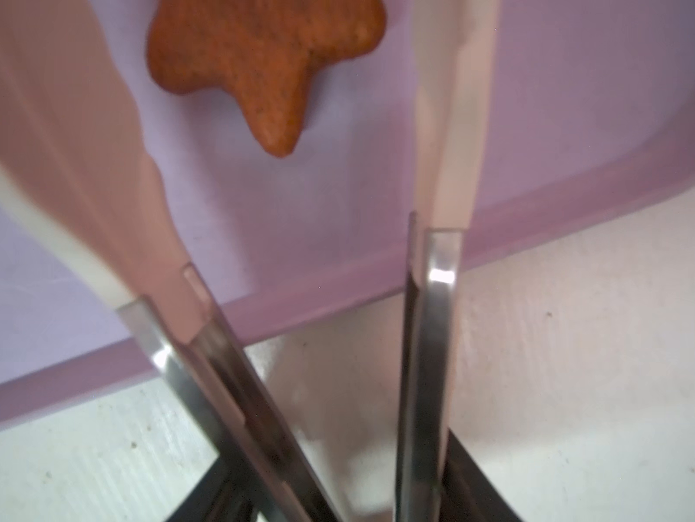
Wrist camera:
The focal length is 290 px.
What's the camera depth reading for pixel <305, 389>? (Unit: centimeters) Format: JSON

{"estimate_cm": 9.8}

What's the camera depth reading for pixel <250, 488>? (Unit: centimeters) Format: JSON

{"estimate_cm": 6.5}

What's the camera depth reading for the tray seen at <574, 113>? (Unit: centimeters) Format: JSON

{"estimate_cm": 7.9}

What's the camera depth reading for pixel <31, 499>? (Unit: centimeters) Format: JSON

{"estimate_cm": 10.6}

